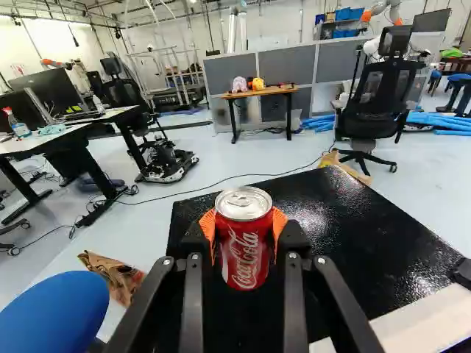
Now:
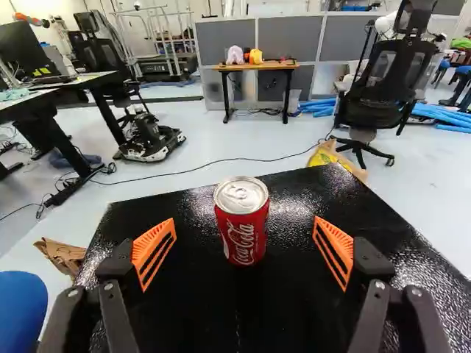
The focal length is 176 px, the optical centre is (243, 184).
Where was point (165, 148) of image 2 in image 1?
[181, 169]
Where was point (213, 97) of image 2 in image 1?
[220, 121]
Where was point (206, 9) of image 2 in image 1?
[209, 45]
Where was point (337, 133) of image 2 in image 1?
[339, 145]
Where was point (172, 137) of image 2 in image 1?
[187, 159]
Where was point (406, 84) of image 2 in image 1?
[397, 98]
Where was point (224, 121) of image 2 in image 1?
[232, 142]
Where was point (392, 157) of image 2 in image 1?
[395, 164]
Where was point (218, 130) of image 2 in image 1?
[228, 150]
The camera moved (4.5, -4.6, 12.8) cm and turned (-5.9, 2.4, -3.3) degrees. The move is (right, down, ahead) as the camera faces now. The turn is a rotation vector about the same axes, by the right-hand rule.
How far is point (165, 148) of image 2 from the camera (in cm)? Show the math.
Match in image 1: (181, 169)
Lens distortion: small
Without the rotation = (181, 169) rotated by (5.9, -2.4, 3.3) degrees = (173, 146)
Disparity in x = 173 - 165 = 8 px, too small to triangulate
Depth ≈ 189.9 cm
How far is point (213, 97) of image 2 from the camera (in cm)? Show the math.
Match in image 1: (220, 121)
Lens distortion: small
Without the rotation = (220, 121) rotated by (5.9, -2.4, 3.3) degrees = (216, 98)
Disparity in x = 216 - 213 = 3 px, too small to triangulate
Depth ≈ 290.0 cm
